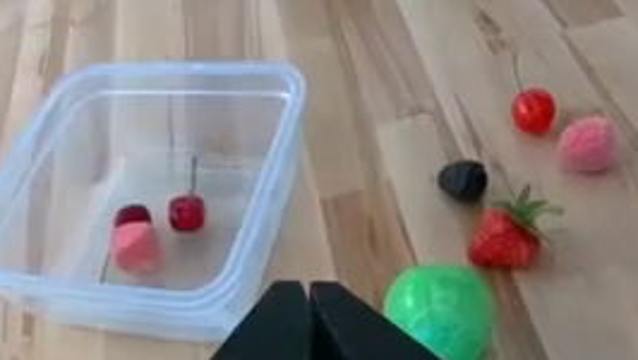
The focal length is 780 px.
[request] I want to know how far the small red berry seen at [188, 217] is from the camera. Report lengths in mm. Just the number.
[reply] 459
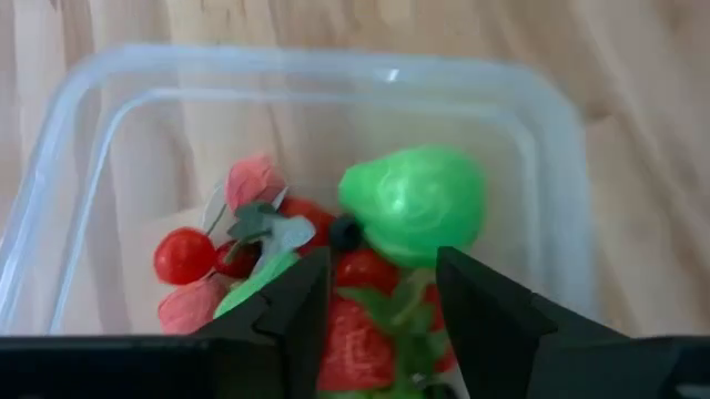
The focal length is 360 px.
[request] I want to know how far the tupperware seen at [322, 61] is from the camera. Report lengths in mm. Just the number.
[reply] 194
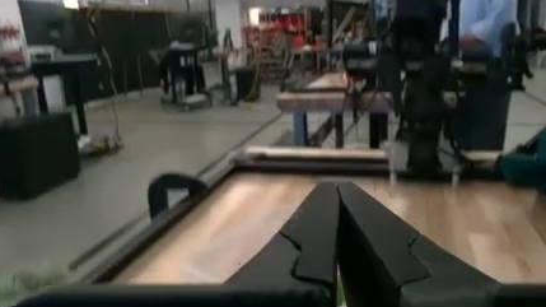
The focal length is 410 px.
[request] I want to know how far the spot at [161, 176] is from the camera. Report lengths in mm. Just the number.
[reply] 703
